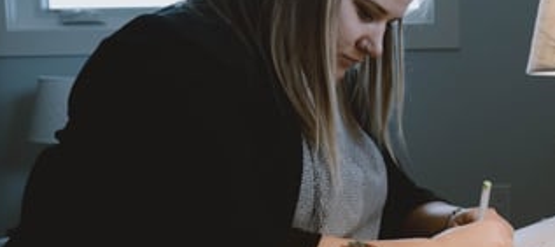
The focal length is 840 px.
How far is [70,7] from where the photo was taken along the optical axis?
8.77 feet

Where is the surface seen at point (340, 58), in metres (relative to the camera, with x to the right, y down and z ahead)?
(0.09, -0.09, 1.18)

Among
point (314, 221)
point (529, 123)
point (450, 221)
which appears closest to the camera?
point (314, 221)

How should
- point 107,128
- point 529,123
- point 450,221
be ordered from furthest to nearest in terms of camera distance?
point 529,123
point 450,221
point 107,128

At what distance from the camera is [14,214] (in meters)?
2.66

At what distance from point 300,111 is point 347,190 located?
19 centimetres

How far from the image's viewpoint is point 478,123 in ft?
7.88

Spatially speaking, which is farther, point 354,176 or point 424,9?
point 424,9

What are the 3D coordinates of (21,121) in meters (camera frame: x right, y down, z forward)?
(-0.76, 0.00, 2.64)

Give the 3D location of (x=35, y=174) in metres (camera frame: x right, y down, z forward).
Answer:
(-0.29, 0.06, 1.05)

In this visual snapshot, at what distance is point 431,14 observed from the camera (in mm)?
2416

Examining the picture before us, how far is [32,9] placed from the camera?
2.67m

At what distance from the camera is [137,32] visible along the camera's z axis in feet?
3.15

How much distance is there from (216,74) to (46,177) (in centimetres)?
26

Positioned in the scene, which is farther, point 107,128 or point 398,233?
point 398,233

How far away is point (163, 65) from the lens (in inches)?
35.9

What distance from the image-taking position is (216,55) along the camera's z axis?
0.92 metres

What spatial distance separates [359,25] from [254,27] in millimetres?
158

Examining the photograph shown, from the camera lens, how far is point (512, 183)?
2.37 meters

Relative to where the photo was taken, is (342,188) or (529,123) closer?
(342,188)

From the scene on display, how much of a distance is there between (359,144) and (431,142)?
3.83ft

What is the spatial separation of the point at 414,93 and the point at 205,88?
1.62 metres

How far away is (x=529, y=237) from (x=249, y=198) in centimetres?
45
